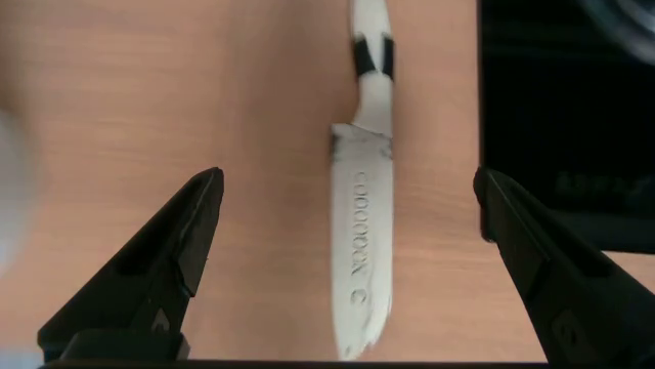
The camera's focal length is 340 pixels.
Let me know whether point [385, 113] is farther from the camera than 50 centimetres. Answer yes or no.
no
In the actual world, point [52, 213] is how far from point [3, 257] in cm? Leave out the unit.
4.0
distance from camera to point [56, 251] in cm? Leave out the unit.
24.4
How far from the camera would you say point [591, 231] is in cm? Leave out the unit.
25.3
How far away from the viewer does point [592, 186] sit in cm? Leave out the unit.
26.0
For this image, determine the depth of point [3, 257]. I need it in cm. Leave out the unit.
23.5
